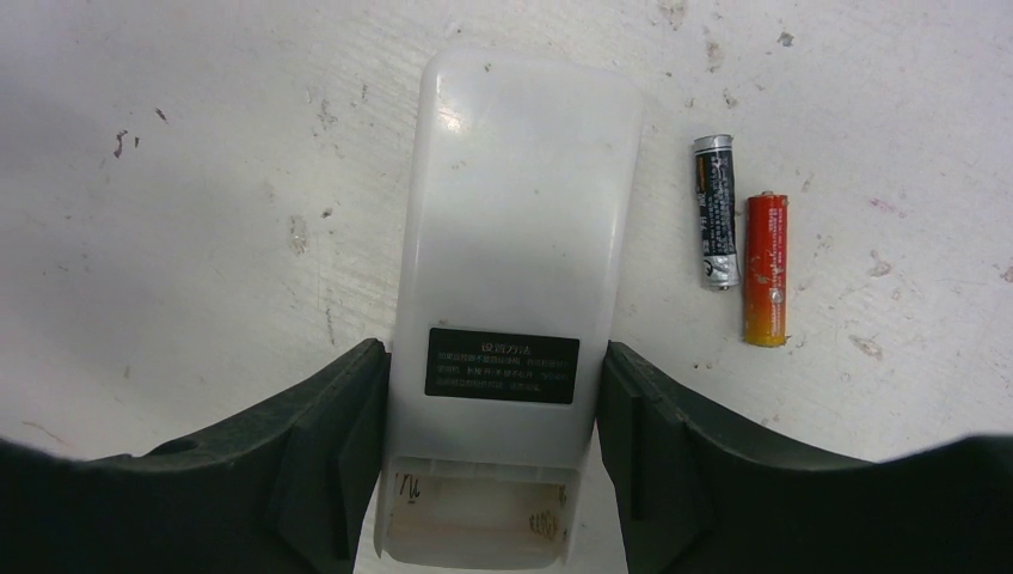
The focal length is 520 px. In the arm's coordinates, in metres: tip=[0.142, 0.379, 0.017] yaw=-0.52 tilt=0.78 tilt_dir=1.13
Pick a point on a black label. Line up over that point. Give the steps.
Black label: pixel (486, 365)
Going straight down, the gripper lands at: (492, 349)
Error right in the image ≈ 0.001 m
Error up in the image ≈ 0.002 m
Image right, in the arm's axes = (cos(yaw), sin(yaw)) = (cos(-0.52), sin(-0.52)) = (0.868, -0.497)
Image up, in the arm's axes = (-sin(yaw), cos(yaw)) = (0.497, 0.868)
Move = error right × image right + error up × image up = 0.001 × (0.868, -0.497) + 0.002 × (0.497, 0.868) = (0.002, 0.001) m
Goal = tip + move = (0.142, 0.379) + (0.002, 0.001) = (0.144, 0.380) m
Distance to move = √(0.002² + 0.001²) = 0.002 m
Lined up to begin with (within 0.02 m)? 0.002 < 0.02, so yes
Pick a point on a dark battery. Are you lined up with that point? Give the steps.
Dark battery: pixel (712, 148)
Going straight down, the gripper lands at: (492, 349)
Error right in the image ≈ 0.061 m
Error up in the image ≈ 0.057 m
Image right, in the arm's axes = (cos(yaw), sin(yaw)) = (cos(-0.52), sin(-0.52)) = (0.868, -0.497)
Image up, in the arm's axes = (-sin(yaw), cos(yaw)) = (0.497, 0.868)
Move = error right × image right + error up × image up = 0.061 × (0.868, -0.497) + 0.057 × (0.497, 0.868) = (0.081, 0.019) m
Goal = tip + move = (0.142, 0.379) + (0.081, 0.019) = (0.223, 0.398) m
Distance to move = √(0.081² + 0.019²) = 0.083 m
Lined up (within 0.02 m)? 0.083 ≥ 0.02, so no
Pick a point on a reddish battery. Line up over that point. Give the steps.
Reddish battery: pixel (765, 284)
Going straight down, the gripper lands at: (492, 349)
Error right in the image ≈ 0.076 m
Error up in the image ≈ 0.020 m
Image right, in the arm's axes = (cos(yaw), sin(yaw)) = (cos(-0.52), sin(-0.52)) = (0.868, -0.497)
Image up, in the arm's axes = (-sin(yaw), cos(yaw)) = (0.497, 0.868)
Move = error right × image right + error up × image up = 0.076 × (0.868, -0.497) + 0.020 × (0.497, 0.868) = (0.076, -0.020) m
Goal = tip + move = (0.142, 0.379) + (0.076, -0.020) = (0.218, 0.359) m
Distance to move = √(0.076² + (-0.020)²) = 0.079 m
Lined up to begin with (within 0.02 m)? 0.079 ≥ 0.02, so no
